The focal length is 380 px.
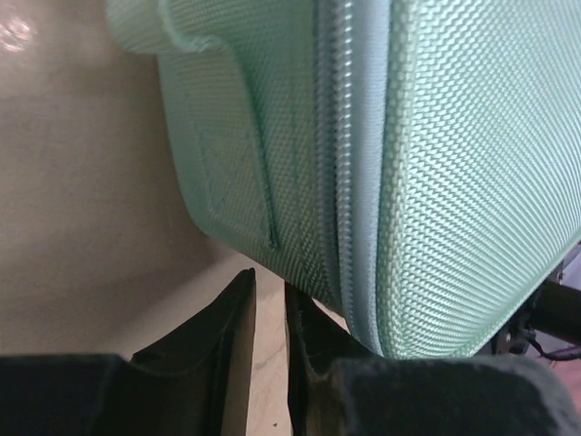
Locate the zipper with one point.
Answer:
(340, 125)

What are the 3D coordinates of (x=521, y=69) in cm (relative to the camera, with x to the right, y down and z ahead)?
(5.0, -3.2, 8.2)

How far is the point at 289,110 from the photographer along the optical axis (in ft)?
0.250

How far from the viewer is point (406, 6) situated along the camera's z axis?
0.201 feet

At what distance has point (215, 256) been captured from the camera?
0.545 feet

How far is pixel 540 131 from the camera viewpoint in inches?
3.61

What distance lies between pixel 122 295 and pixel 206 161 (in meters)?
0.068

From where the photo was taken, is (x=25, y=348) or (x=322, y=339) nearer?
(x=322, y=339)

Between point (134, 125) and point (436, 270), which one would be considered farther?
point (134, 125)

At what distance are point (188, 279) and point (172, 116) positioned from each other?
7.0 centimetres

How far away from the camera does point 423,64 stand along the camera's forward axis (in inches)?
2.61

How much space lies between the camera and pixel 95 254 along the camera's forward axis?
0.133 meters

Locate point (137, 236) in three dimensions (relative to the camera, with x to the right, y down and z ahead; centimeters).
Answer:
(-5.7, 0.7, 14.2)

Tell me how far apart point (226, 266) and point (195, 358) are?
0.102 metres

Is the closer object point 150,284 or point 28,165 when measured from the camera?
point 28,165

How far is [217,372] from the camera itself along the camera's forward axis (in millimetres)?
67

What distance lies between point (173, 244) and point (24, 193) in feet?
0.175

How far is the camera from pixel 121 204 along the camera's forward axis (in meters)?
0.135
